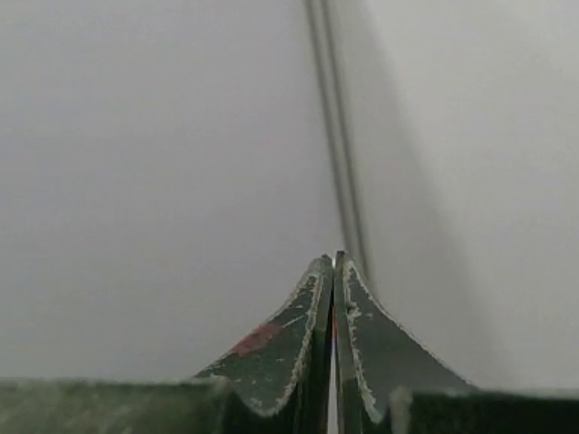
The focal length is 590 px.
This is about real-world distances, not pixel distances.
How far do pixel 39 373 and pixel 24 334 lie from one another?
2.19 inches

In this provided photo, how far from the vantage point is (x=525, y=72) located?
0.57 metres

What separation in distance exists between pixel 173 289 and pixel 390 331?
2.414 feet

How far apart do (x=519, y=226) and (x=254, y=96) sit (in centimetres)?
38.5

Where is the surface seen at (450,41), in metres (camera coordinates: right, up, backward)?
(0.181, 0.198, -0.640)

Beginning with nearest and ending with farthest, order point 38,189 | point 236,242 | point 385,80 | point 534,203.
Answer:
point 534,203, point 38,189, point 385,80, point 236,242

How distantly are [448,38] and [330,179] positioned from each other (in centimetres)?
32.0

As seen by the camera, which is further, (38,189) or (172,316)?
(172,316)

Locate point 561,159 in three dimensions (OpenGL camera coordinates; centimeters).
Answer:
(27.6, 5.8, -57.1)

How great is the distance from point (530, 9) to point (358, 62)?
29.1 cm

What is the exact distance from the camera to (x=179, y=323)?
2.706 ft

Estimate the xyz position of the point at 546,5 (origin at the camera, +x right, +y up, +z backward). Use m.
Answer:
(0.241, 0.199, -0.521)

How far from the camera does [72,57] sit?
26.48 inches

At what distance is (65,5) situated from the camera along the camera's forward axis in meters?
0.66

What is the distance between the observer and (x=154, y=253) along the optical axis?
2.559ft

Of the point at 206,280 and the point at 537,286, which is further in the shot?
the point at 206,280

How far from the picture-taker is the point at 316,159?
0.88 meters

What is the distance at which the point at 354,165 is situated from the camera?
35.05 inches

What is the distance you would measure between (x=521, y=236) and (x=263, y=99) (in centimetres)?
38.4

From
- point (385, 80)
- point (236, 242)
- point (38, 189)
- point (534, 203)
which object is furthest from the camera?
point (236, 242)

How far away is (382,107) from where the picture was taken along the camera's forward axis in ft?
2.58

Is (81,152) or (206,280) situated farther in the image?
(206,280)

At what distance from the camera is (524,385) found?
73.6cm
